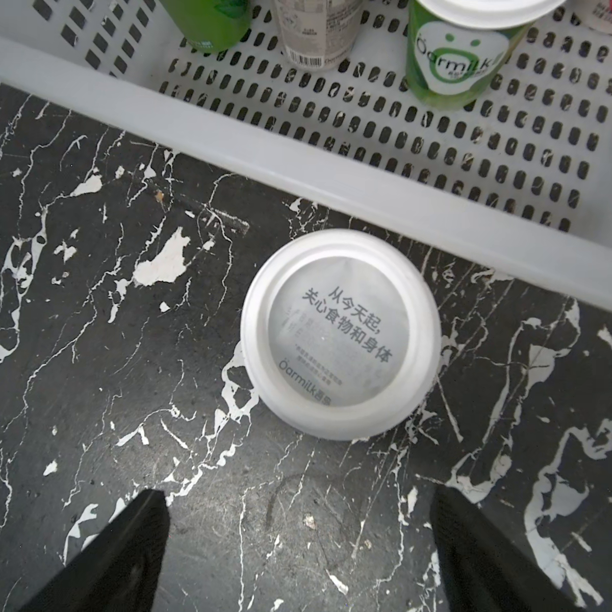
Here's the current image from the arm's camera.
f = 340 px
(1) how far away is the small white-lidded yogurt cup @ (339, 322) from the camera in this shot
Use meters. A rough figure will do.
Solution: 0.13
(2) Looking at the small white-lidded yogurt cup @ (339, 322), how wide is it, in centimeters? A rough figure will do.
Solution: 7
